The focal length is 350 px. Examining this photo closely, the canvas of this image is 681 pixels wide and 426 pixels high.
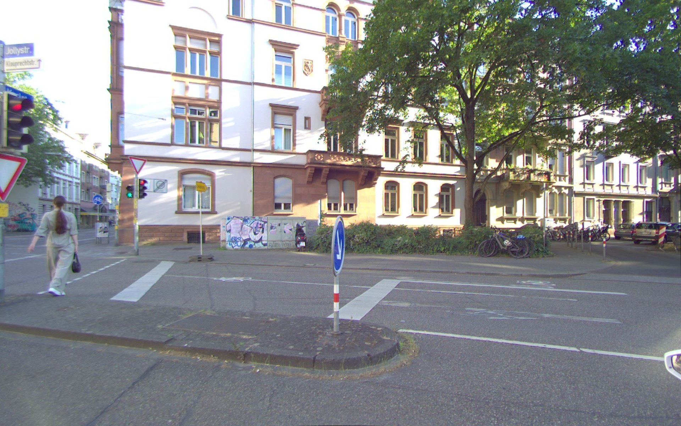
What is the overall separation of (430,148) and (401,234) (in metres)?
12.0

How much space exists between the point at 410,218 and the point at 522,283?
57.1 ft

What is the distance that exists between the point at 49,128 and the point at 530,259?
56695 millimetres

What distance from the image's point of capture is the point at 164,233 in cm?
2016

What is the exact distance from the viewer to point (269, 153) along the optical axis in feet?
73.0

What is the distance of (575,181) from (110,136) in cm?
3711

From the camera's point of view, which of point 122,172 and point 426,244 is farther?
point 122,172

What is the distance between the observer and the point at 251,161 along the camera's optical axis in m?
21.7

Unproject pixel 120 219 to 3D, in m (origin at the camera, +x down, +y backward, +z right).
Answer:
(0.24, -19.40, -12.35)

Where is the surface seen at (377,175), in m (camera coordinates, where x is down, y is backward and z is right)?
(-2.73, -25.10, 2.44)

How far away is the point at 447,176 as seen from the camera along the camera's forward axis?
2728 cm

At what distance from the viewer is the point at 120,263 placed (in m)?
11.8

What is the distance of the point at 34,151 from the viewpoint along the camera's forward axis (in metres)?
39.5

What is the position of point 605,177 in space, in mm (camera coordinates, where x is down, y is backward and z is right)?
(-3561, -34004, 25605)

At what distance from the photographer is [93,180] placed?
69.7m

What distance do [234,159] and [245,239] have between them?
6184mm

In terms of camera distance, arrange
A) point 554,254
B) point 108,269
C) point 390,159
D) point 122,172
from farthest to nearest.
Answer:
point 390,159 > point 122,172 > point 554,254 > point 108,269

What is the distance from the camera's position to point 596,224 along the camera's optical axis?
3216 cm

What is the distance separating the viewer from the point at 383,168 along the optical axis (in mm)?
25108

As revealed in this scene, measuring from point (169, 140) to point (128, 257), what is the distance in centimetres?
896

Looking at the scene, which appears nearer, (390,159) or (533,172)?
(390,159)

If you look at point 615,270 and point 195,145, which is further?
point 195,145

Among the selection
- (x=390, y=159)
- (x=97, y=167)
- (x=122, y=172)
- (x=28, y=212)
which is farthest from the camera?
(x=97, y=167)
